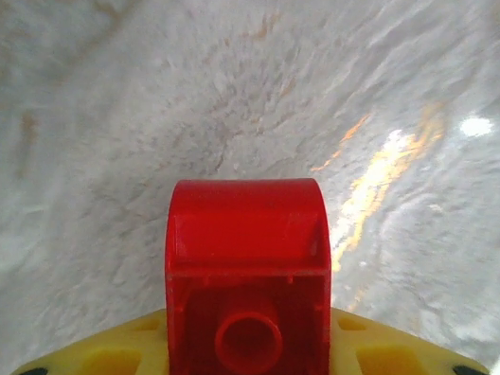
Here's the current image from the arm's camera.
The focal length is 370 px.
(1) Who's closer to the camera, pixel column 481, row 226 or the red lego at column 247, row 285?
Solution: red lego at column 247, row 285
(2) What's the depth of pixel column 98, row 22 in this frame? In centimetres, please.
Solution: 12.2
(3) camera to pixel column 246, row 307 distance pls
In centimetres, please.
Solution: 7.0
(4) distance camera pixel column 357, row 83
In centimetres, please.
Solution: 13.2
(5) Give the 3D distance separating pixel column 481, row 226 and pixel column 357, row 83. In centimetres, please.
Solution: 7.3
